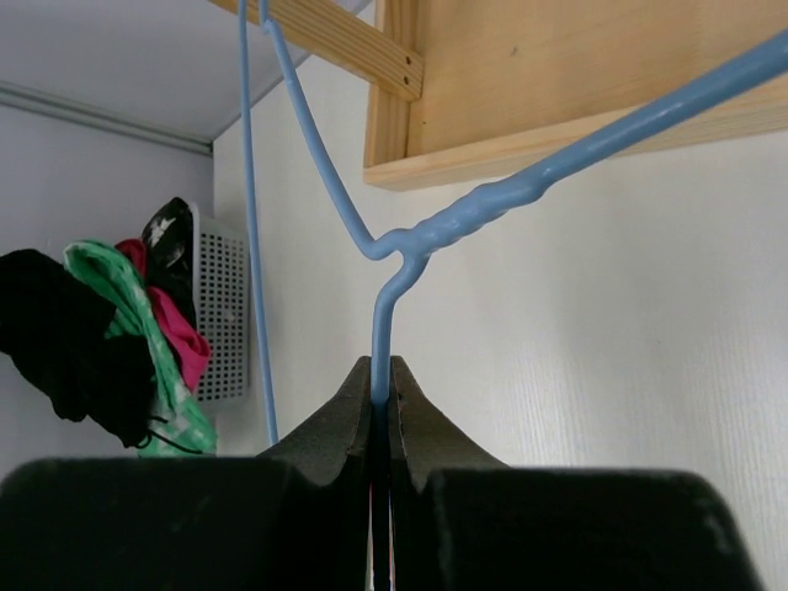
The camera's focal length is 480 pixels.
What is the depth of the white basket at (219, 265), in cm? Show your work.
Real size ≈ 28.3 cm
Opposite edges: (219, 223), (225, 407)
Size in the image = √((225 - 219)² + (407 - 223)²) = 184 px
Distance = focal length × real size / size in the image = 480 × 28.3 / 184 = 73.8 cm
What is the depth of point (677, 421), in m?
0.322
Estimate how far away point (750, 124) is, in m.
0.287
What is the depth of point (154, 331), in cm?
63.6
